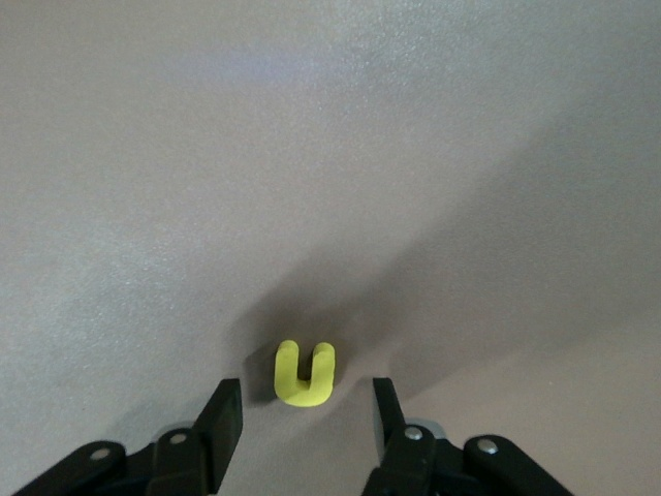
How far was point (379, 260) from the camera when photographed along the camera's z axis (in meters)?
0.16

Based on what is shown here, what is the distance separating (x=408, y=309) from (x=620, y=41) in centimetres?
12.5

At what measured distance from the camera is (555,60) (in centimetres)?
14.5

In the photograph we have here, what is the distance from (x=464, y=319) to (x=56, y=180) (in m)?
0.17

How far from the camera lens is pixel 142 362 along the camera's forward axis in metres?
0.16

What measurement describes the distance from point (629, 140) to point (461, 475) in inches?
5.37

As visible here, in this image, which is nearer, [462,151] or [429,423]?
[462,151]

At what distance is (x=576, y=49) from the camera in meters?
0.14

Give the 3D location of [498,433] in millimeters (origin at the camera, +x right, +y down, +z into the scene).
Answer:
(72, 80, 172)

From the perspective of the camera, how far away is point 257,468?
0.17 metres

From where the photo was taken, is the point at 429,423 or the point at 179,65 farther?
the point at 429,423

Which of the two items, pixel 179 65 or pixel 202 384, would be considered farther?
pixel 202 384

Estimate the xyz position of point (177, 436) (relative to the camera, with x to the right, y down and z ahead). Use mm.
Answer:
(-44, 53, 113)

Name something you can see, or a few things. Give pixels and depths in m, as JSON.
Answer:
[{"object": "letter", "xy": [304, 395], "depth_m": 0.157}]

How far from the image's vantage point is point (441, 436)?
0.17 meters

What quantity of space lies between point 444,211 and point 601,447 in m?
0.13

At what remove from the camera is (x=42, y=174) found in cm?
14.8

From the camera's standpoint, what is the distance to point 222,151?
14.8 cm
